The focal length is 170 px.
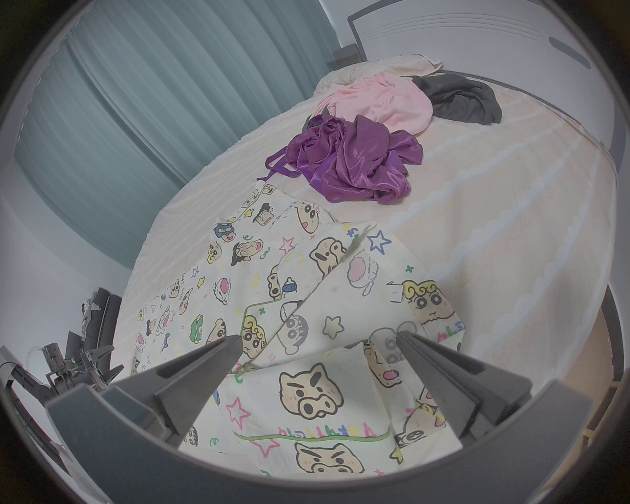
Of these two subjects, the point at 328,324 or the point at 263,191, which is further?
the point at 263,191

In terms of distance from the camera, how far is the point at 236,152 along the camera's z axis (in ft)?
2.375

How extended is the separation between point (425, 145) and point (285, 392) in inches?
14.95

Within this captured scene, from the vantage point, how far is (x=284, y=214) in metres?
0.248

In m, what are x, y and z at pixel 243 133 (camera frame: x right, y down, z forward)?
(-0.570, -0.952, 1.130)

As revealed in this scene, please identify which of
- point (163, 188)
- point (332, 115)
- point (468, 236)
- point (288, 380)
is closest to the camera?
point (288, 380)

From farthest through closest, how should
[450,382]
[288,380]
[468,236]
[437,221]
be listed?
1. [437,221]
2. [468,236]
3. [288,380]
4. [450,382]

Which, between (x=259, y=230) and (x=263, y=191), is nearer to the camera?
(x=259, y=230)

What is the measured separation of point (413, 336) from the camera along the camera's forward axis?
0.253 ft

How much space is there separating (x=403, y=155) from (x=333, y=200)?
12.6 centimetres

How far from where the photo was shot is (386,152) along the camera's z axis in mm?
196

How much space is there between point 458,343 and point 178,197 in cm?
134.3

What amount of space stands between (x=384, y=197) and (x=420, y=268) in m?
0.096

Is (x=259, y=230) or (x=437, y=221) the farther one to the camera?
(x=259, y=230)

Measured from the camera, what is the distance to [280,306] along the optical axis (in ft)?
0.604

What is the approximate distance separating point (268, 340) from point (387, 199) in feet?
0.697

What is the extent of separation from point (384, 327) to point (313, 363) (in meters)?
0.067

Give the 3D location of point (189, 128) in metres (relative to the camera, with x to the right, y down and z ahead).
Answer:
(-0.976, -0.962, 0.943)

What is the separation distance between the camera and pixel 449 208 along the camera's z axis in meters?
0.160

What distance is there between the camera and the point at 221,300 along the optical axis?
22.6 cm

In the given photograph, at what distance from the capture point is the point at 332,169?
23.2 centimetres

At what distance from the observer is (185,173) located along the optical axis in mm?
1169

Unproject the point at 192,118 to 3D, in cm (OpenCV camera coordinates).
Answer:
(-93.6, -101.7, 90.4)
